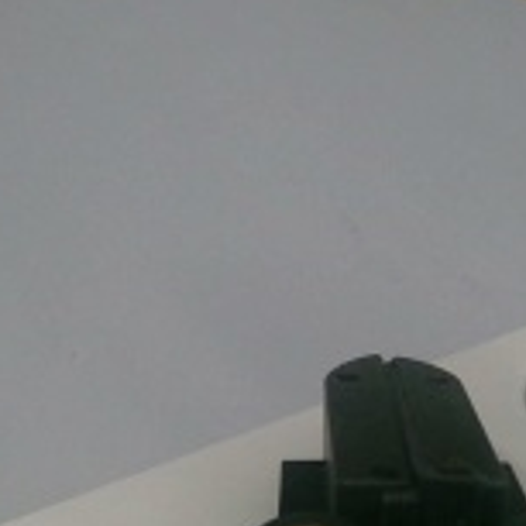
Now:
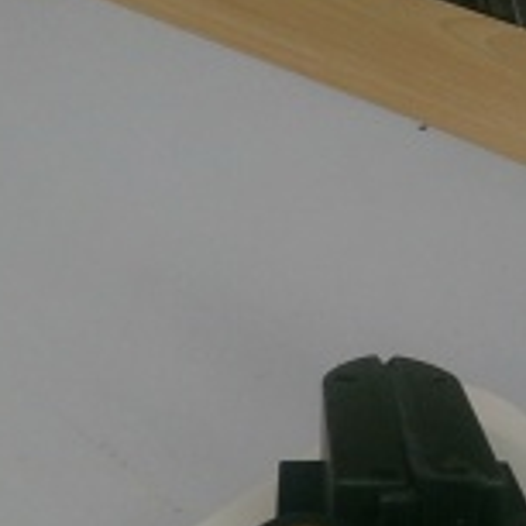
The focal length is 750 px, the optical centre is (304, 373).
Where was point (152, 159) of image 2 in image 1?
[489, 87]
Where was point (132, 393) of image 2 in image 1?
[484, 251]
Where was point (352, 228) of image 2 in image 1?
out of view
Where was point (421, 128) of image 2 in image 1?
out of view
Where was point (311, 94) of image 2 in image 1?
out of view
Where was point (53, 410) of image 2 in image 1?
[418, 254]
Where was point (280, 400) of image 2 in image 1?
out of view
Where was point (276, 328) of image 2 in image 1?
out of view
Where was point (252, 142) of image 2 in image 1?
out of view
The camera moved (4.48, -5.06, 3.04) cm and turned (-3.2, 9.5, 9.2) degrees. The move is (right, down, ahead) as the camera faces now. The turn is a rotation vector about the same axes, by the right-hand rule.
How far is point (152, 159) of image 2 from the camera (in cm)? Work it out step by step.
Match in image 1: (489, 87)
Lens distortion: small
With the camera's turn undone = (489, 87) rotated by (3.2, -9.5, -9.2) degrees = (313, 29)
Disparity in x = 313 − 152 = 161 px
Pixels from centre = 313 − 304 = 9 px
Depth = (focal length × move right − pixels from centre × move ahead) / disparity = (750 × 4.48 − 9 × 3.04) / 161 = (3360 − 27.36) / 161 = 3332.64 / 161 = 20.7 cm
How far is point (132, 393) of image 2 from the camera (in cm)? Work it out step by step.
Match in image 1: (484, 251)
Lens distortion: small
With the camera's turn undone = (484, 251) rotated by (3.2, -9.5, -9.2) degrees = (333, 194)
Disparity in x = 333 − 132 = 201 px
Pixels from centre = 333 − 304 = 29 px
Depth = (focal length × move right − pixels from centre × move ahead) / disparity = (750 × 4.48 − 29 × 3.04) / 201 = (3360 − 88.16) / 201 = 3271.84 / 201 = 16.3 cm
